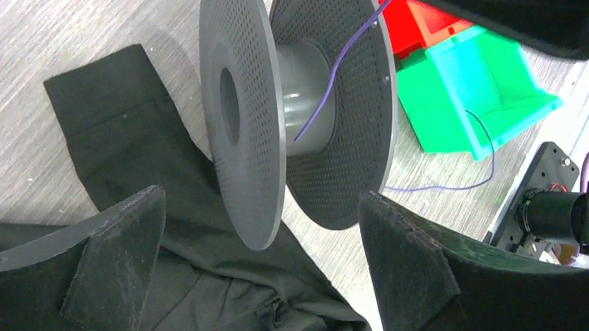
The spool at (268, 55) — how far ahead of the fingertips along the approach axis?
That'd be 55 mm.
